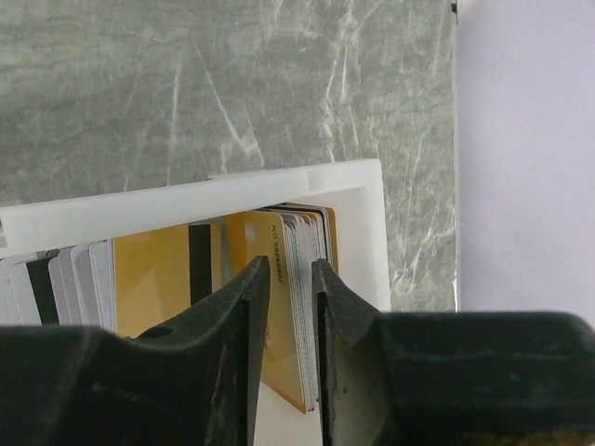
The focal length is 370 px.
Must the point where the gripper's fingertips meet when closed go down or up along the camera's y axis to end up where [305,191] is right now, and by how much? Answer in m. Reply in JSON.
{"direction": "up", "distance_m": 0.027}

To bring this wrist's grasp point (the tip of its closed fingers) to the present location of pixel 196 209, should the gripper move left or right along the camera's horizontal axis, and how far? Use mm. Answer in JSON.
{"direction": "left", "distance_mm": 28}

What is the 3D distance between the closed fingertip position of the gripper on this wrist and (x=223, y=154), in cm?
7.6

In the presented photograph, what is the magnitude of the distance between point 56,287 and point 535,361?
15.3cm

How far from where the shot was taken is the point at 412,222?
11.55 inches

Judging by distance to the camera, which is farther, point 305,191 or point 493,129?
point 493,129

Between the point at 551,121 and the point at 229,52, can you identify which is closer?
the point at 229,52

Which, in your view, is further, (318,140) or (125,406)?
(318,140)

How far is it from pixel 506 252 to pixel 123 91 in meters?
0.355

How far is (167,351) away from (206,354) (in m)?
0.015

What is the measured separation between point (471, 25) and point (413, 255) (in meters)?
0.245

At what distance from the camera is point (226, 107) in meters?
0.189

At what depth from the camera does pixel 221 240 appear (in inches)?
6.78

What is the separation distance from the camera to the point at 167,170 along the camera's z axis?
0.173 metres

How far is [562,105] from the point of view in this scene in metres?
0.309

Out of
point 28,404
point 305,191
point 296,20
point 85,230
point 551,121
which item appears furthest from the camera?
point 551,121

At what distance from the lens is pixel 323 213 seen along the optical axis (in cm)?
14.5

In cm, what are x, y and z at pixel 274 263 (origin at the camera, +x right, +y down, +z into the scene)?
(-1.2, 1.7, 14.8)

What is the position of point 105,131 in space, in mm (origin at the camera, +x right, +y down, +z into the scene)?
(-85, -38, 156)

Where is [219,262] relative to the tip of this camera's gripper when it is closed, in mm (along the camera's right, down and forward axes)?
(-36, 3, 20)

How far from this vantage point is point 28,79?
0.138m

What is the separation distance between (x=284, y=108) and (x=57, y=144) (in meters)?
0.115

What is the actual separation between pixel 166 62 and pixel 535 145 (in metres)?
0.317

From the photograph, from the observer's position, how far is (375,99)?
0.258 m

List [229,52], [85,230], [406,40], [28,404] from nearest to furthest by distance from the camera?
1. [28,404]
2. [85,230]
3. [229,52]
4. [406,40]

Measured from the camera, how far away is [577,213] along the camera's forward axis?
1.012 ft

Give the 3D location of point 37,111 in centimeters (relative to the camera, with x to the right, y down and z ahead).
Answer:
(-10.4, -4.2, 14.1)
